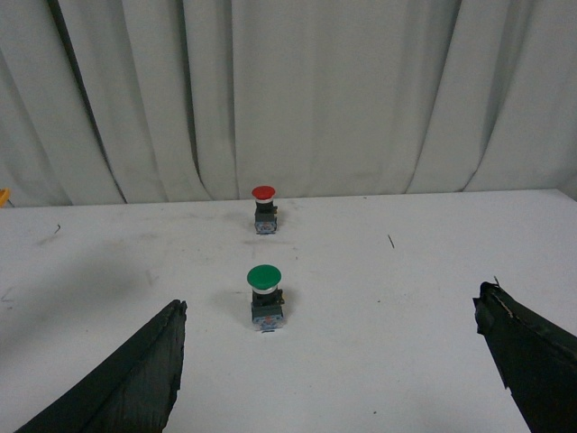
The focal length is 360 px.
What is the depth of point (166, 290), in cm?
49.9
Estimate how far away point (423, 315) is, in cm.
44.6
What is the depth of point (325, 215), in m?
0.66
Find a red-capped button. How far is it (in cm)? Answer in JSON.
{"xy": [263, 193], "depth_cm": 58.5}
